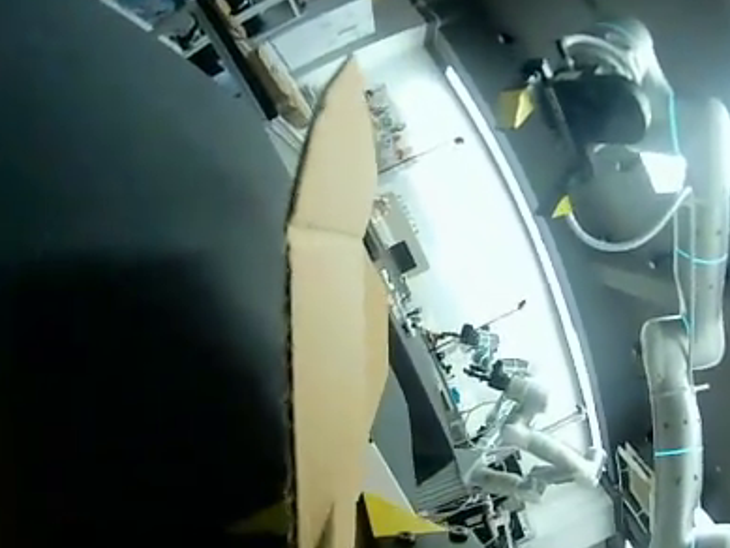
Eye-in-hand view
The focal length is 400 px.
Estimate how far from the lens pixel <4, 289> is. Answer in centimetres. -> Depth: 9 centimetres.
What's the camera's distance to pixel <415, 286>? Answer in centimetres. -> Roughly 486 centimetres from the viewpoint.
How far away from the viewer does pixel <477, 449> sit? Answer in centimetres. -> Approximately 194 centimetres.
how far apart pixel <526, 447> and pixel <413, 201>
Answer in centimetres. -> Approximately 375 centimetres.
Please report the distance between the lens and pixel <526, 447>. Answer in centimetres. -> Its depth is about 136 centimetres.
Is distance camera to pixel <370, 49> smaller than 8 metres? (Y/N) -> Y
